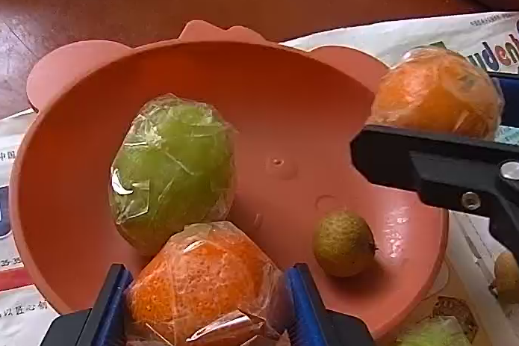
Operator: Poking the wrapped orange at pixel column 207, row 309 so it drifts toward the small brown fruit at pixel column 343, row 243: left or right side, as the camera sees it?
(A) right
(B) left
Robot: B
Operator: Turning the image 90 degrees clockwise, in which half would the small brown fruit at pixel column 343, row 243 land, top or bottom?
(A) bottom
(B) top
Robot: A
Operator: If the two objects were slid sideways until they lined up along the camera's line of sight, which would block the other from view, the small brown fruit at pixel column 343, row 243 or the wrapped orange at pixel column 207, row 309?
(A) the wrapped orange
(B) the small brown fruit
Robot: A
Operator: If the camera fired its flash, would the small brown fruit at pixel column 343, row 243 catch more of that light than the wrapped orange at pixel column 207, row 309?
(A) yes
(B) no
Robot: B
Operator: To get the wrapped green fruit at pixel column 173, row 174 out of the picture by the shortest sideways route, do I slide it right or left?
(A) left
(B) right
Robot: A
